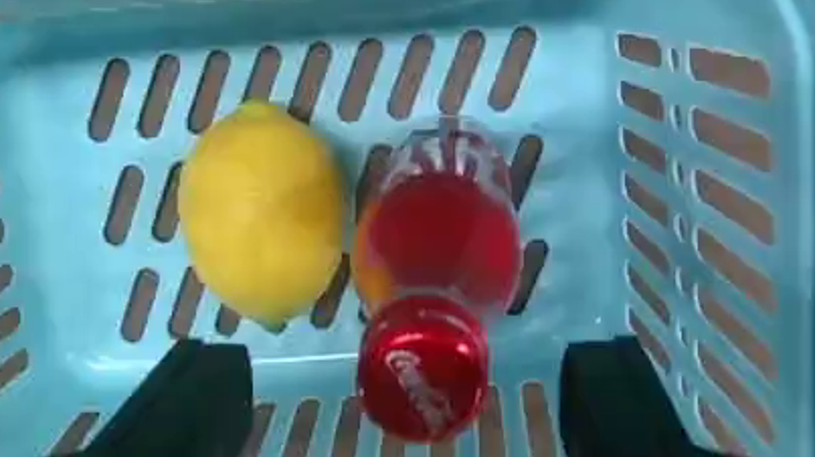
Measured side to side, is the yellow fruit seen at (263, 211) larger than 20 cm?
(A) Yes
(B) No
B
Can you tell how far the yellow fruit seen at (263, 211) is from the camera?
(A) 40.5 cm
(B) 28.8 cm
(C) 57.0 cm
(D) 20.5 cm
B
